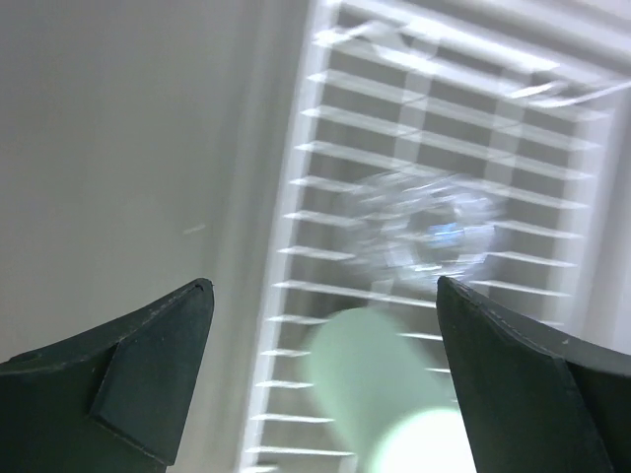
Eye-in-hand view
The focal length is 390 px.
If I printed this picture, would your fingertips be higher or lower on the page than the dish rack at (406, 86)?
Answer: The fingertips are lower in the picture.
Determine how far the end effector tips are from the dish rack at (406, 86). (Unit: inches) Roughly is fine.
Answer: Around 10 inches, I'd say.
